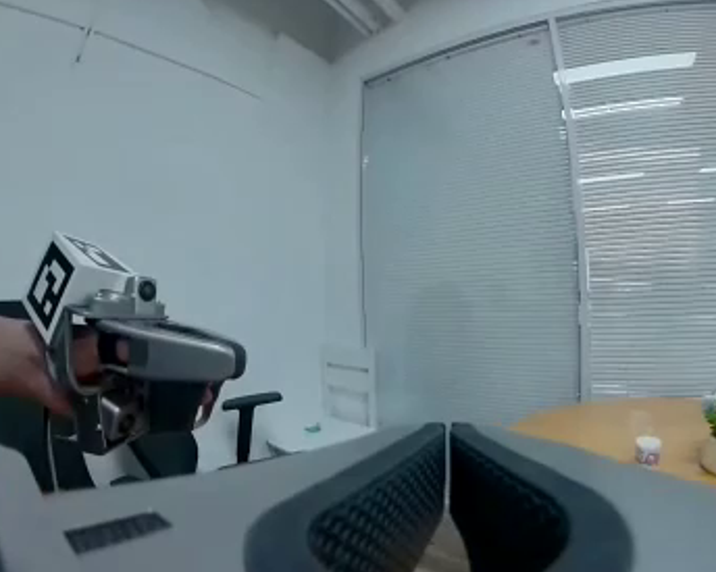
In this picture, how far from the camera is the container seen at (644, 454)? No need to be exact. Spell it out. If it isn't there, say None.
Forty-three centimetres
